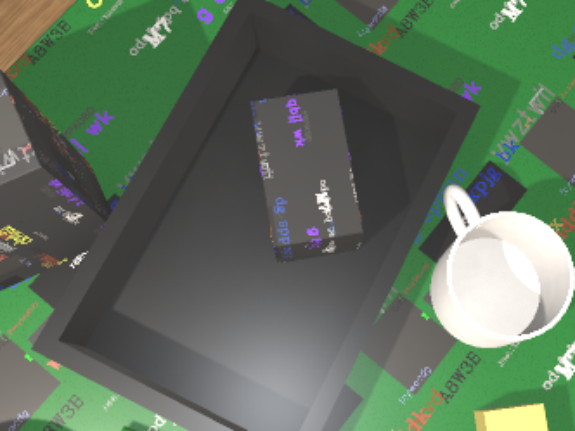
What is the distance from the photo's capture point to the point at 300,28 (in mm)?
669

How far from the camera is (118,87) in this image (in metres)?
0.74

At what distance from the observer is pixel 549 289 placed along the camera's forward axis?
0.66m

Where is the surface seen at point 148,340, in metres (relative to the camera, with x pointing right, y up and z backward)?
(-0.105, -0.095, -0.697)

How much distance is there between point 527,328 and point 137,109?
0.36m

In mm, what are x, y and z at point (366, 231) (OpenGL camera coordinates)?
(63, -12, -709)

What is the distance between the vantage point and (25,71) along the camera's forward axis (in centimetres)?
74.8

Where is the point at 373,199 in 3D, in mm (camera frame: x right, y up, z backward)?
(69, 13, -714)

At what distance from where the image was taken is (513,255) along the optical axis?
70.0 centimetres

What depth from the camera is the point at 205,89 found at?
66.2 centimetres

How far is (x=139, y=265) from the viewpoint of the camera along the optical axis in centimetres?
70.9

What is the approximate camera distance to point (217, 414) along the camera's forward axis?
0.68 meters

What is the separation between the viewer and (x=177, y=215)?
71.6 cm
